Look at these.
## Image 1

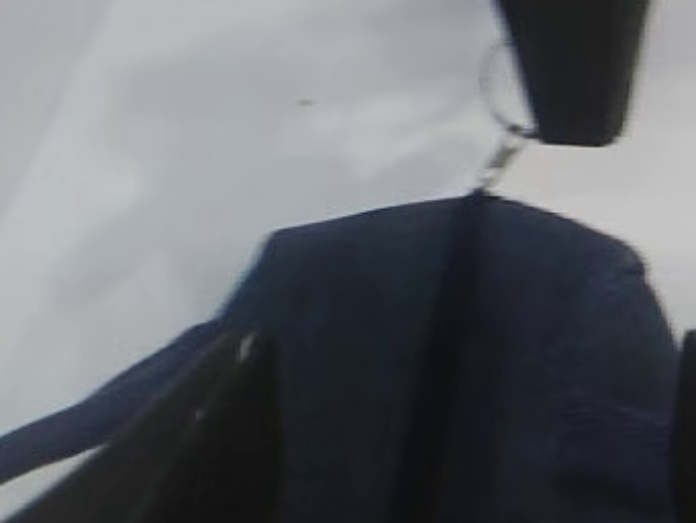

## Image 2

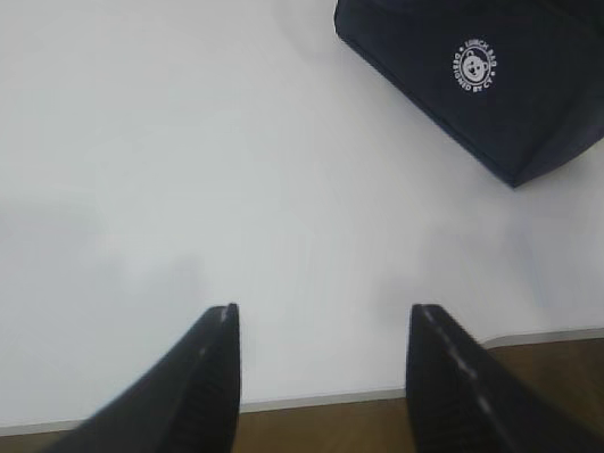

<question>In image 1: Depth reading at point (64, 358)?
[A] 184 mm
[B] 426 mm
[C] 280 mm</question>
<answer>B</answer>
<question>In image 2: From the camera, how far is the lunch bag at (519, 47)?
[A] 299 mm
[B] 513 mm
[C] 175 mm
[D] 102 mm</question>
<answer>A</answer>
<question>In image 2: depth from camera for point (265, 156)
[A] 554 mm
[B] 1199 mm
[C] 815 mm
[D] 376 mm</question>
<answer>D</answer>
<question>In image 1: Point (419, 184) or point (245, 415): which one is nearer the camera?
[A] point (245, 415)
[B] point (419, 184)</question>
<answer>A</answer>
